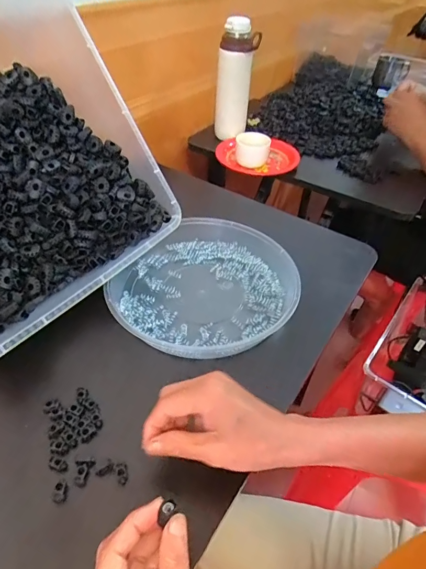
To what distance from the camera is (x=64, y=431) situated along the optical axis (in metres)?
0.346

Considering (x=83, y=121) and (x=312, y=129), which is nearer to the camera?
(x=83, y=121)

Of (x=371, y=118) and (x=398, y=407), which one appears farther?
(x=371, y=118)

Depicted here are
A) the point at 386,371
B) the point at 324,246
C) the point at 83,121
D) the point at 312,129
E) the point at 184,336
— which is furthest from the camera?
the point at 312,129

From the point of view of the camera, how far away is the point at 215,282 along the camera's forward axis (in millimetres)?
506

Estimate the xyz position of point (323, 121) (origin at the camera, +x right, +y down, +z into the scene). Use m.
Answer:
(0.256, -0.380, 0.874)

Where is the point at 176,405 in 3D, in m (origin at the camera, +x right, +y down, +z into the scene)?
(-0.029, 0.095, 0.295)

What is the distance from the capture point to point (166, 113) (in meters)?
0.842

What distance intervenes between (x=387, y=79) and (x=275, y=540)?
1.315 m

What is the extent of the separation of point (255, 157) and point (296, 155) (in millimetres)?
101

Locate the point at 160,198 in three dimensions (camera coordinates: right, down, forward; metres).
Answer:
(-0.069, -0.113, 0.493)

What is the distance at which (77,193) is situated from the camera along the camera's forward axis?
0.439 metres

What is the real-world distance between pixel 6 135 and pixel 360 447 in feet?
1.623

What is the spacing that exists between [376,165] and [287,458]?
668 millimetres

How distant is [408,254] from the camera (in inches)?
34.33

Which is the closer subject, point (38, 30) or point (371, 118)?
point (38, 30)

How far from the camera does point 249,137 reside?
0.733 m

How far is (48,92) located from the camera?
0.467 m

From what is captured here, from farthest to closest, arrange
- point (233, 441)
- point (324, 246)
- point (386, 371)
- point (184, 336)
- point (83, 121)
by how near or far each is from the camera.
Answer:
1. point (386, 371)
2. point (324, 246)
3. point (83, 121)
4. point (184, 336)
5. point (233, 441)

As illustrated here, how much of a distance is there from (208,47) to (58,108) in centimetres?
46.8

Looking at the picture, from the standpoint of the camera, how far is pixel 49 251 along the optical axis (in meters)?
0.422

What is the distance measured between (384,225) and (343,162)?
171 mm

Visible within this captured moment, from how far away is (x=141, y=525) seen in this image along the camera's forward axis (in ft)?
0.810
